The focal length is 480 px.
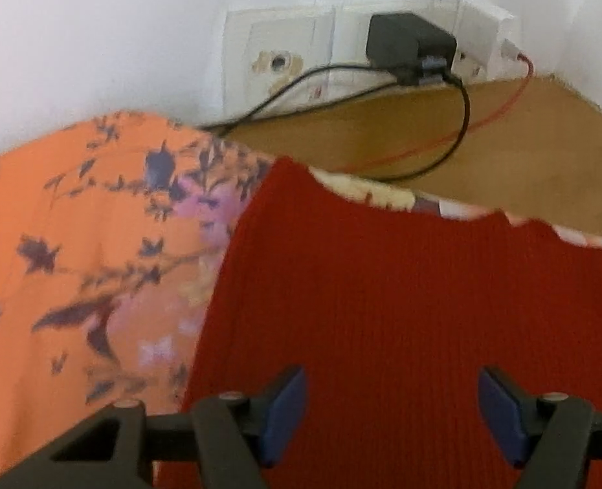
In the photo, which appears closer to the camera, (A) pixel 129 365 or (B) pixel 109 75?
(A) pixel 129 365

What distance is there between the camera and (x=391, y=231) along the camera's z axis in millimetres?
278

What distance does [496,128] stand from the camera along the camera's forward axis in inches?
16.81

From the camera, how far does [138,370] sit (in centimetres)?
22.3

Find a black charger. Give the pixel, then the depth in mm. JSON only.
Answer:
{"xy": [406, 44], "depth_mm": 333}

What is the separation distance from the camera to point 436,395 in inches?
8.08

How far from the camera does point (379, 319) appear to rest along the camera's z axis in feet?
0.766

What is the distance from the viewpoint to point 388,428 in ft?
0.634

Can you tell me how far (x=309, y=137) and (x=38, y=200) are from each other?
21.3 centimetres

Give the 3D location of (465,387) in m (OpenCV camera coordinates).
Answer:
(0.075, 0.067, 0.208)

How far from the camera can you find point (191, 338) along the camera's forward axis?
0.783 feet

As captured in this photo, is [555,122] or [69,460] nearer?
[69,460]

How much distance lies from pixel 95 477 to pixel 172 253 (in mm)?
211

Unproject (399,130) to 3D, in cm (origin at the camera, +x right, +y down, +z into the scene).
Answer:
(8.3, -9.9, 40.2)

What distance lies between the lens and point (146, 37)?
300 mm

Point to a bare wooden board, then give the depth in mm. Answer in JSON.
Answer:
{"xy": [547, 164], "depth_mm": 394}

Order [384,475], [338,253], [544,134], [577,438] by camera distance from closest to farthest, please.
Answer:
1. [577,438]
2. [384,475]
3. [338,253]
4. [544,134]

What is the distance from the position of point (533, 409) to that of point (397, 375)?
0.122 meters

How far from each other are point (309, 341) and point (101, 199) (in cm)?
15.6

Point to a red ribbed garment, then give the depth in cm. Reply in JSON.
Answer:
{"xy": [449, 313], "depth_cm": 23.9}

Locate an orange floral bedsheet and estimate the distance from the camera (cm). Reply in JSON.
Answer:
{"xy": [10, 273], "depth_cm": 24.7}
